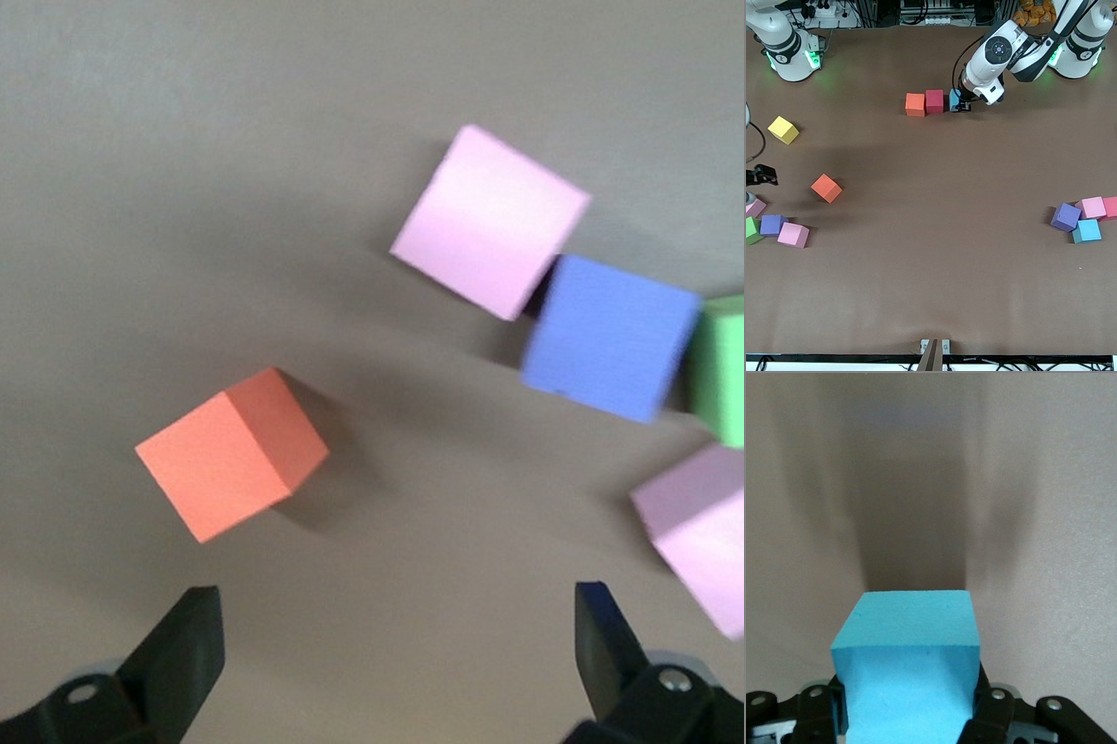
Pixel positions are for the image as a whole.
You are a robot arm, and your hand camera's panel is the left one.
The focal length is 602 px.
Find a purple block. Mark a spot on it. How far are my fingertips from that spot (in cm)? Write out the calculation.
Where the fingertips would meet: at (399, 592), depth ≈ 16.4 cm
Purple block: at (491, 225), depth ≈ 25.4 cm
Forward = object depth − fingertip depth = 25.4 − 16.4 = 9.0 cm
Right of the fingertips ≈ 3.3 cm
Down from the fingertips ≈ -12.3 cm
Straight-line distance = √(forward² + right² + down²) = √(9.0² + 3.3² + (-12.3)²) = 15.6 cm
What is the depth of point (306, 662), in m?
0.378
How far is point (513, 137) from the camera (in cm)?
29.9
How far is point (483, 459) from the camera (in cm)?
33.5
